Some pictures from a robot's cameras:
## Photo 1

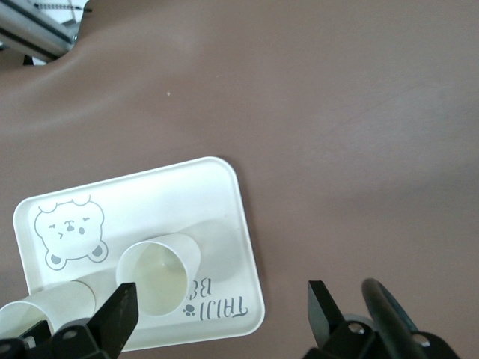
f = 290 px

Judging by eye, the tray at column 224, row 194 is 0.355 meters from the camera.
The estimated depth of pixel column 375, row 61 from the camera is 0.330 meters.
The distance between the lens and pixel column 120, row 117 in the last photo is 0.372 meters.
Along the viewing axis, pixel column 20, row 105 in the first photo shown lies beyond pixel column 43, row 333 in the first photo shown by 0.064 meters.
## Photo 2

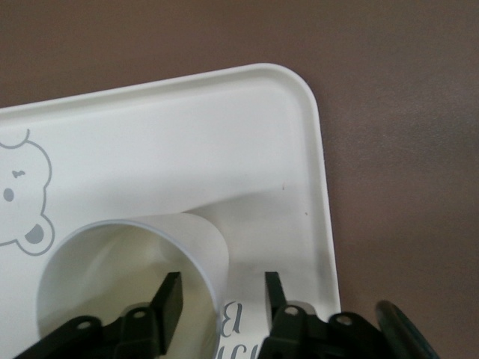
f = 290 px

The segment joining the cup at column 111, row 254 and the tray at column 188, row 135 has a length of 0.085 meters.
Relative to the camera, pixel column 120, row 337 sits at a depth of 0.101 meters.
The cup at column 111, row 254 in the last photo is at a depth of 0.160 meters.
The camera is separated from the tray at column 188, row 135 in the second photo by 0.190 meters.
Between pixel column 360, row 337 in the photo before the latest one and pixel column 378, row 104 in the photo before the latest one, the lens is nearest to pixel column 360, row 337 in the photo before the latest one.
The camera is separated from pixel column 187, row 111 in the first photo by 0.360 meters.
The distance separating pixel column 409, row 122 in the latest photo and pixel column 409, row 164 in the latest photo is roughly 0.026 meters.
